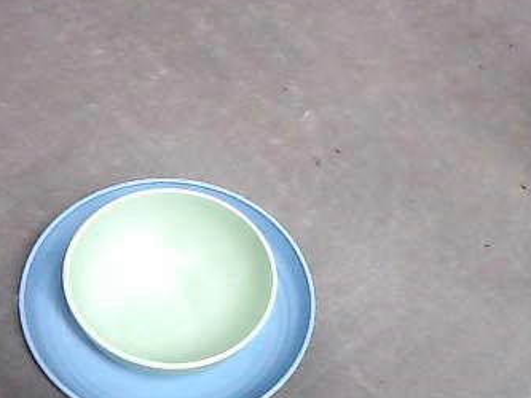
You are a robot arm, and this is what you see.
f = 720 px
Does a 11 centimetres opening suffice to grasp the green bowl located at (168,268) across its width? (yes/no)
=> no
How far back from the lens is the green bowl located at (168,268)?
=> approx. 53.1 centimetres
